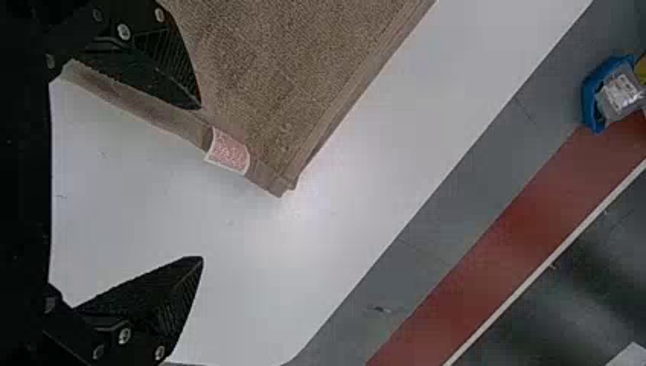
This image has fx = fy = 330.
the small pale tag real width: 1.9cm
